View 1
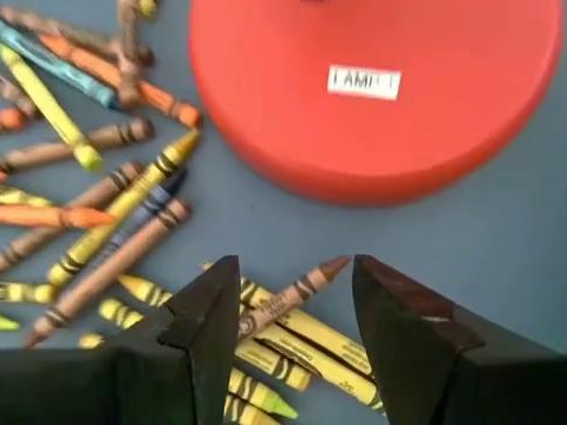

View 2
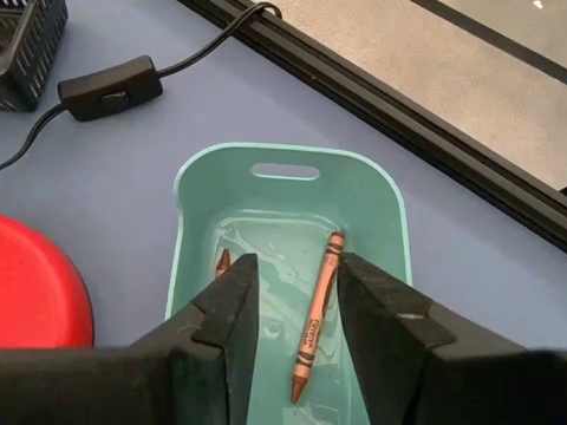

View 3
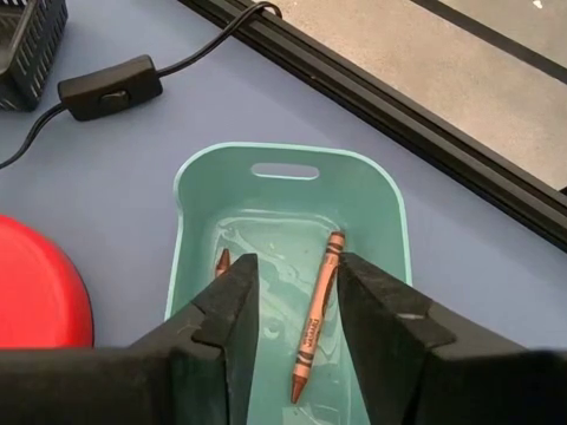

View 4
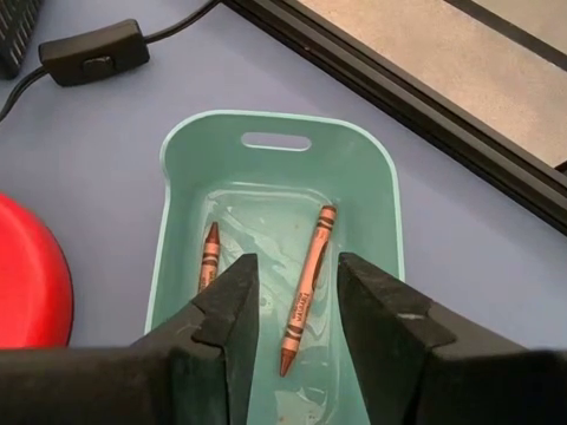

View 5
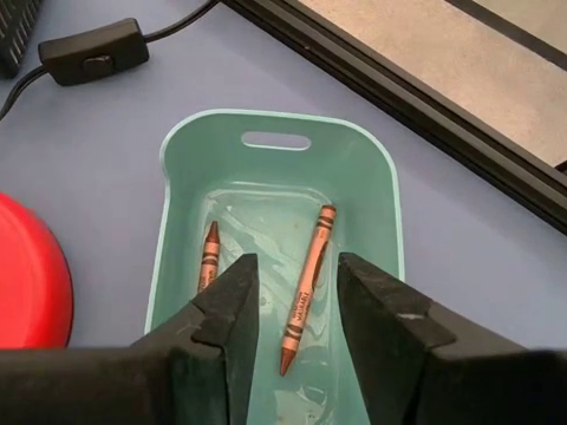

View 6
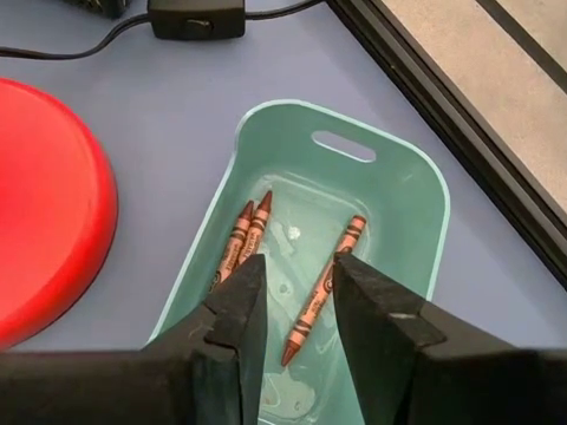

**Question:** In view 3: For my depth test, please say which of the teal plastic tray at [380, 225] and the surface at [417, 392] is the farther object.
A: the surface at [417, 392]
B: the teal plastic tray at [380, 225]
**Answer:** B

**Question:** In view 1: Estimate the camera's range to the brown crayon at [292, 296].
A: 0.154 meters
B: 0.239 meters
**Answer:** A

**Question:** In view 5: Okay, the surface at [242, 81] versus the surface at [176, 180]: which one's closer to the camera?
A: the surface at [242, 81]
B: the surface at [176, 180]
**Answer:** B

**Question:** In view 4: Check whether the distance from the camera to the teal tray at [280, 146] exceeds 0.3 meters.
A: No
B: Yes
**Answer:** A

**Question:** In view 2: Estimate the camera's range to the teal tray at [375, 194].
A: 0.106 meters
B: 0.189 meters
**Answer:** B

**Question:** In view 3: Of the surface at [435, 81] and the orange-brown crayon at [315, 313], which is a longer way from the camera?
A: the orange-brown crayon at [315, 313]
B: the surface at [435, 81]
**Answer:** B

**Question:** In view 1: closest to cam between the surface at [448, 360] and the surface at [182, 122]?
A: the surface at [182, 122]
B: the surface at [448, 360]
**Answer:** B

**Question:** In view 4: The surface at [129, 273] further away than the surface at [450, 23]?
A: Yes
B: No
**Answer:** B

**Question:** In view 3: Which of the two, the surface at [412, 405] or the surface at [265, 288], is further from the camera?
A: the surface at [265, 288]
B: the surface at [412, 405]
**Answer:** A

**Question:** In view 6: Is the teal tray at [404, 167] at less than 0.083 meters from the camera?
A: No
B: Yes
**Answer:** A

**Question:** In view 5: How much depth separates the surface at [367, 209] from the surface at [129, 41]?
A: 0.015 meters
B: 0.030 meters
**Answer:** B

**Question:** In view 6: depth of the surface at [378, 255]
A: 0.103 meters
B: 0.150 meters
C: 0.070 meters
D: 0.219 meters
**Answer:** D

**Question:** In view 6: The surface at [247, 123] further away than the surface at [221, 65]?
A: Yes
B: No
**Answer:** B

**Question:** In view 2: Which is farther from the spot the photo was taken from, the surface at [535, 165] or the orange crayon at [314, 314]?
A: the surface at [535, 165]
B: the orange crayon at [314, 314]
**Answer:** A

